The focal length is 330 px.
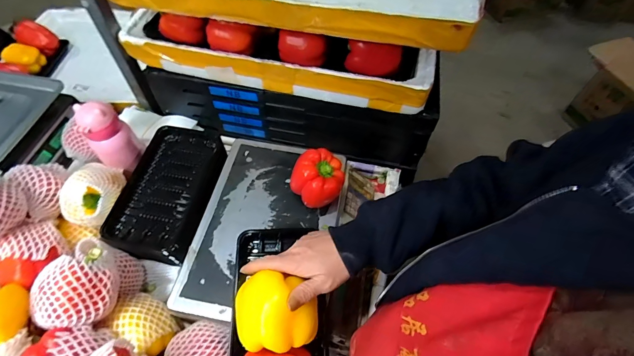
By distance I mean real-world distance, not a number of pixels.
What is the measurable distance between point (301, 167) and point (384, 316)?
259 mm

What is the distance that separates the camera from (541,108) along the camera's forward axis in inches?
73.95

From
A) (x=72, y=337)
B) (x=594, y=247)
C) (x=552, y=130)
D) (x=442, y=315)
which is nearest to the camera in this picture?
(x=594, y=247)

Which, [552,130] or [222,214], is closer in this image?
[222,214]

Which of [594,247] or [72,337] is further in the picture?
[72,337]

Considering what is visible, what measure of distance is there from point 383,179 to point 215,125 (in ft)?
1.320

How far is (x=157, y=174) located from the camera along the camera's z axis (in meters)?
0.613

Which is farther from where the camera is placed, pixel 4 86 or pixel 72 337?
pixel 4 86

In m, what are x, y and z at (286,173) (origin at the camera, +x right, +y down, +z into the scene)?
(-0.057, -0.008, 0.606)

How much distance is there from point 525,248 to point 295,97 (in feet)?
1.553

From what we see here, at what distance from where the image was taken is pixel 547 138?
73.82 inches

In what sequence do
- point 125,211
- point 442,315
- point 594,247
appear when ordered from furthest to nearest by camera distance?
point 125,211 → point 442,315 → point 594,247

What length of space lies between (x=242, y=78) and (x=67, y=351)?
1.578 feet

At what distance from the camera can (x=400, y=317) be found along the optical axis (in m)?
0.322

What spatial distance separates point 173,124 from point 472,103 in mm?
1801

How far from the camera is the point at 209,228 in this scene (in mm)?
546

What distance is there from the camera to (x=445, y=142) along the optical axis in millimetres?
1999

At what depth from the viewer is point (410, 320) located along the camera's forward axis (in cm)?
30.9

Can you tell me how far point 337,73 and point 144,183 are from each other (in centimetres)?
40.4

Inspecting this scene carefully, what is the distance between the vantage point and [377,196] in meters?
0.694

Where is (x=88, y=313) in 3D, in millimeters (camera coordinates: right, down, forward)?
(-303, 180, 431)

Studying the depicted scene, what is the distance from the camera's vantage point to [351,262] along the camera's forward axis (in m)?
0.397

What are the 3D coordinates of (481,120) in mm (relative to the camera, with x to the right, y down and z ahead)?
(987, -348, 1953)
